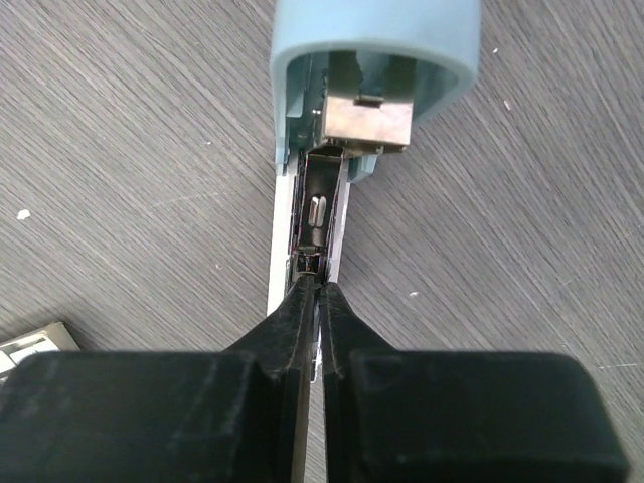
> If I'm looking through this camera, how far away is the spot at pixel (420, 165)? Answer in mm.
~167 mm.
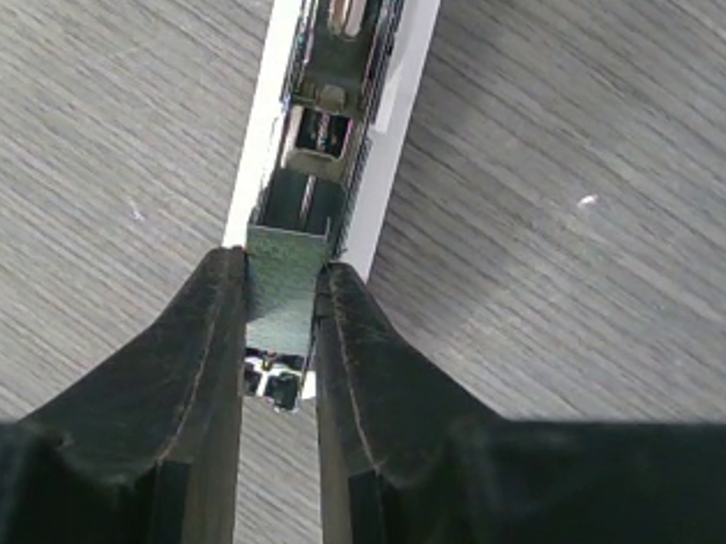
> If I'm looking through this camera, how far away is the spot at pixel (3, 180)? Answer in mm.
~185 mm.
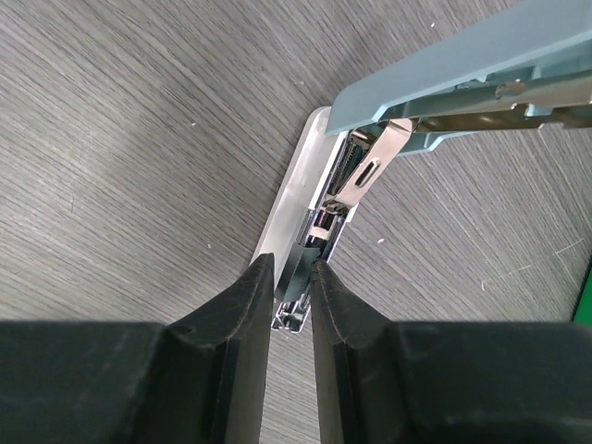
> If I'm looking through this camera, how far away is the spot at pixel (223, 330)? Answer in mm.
~75 mm.
